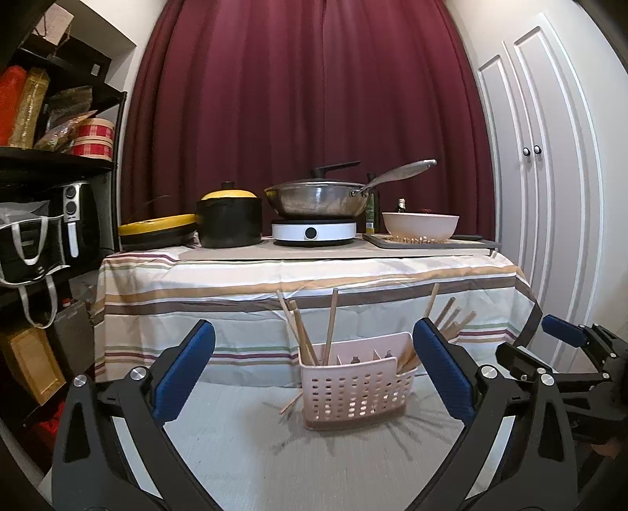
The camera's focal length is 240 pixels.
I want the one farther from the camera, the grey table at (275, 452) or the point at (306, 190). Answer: the point at (306, 190)
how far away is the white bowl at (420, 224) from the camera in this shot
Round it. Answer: 23 inches
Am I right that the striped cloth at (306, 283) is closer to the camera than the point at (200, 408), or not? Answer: no
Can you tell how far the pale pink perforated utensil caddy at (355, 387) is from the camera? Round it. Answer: 12 inches
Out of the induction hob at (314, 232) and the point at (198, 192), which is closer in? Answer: the induction hob at (314, 232)
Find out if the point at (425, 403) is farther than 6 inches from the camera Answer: yes
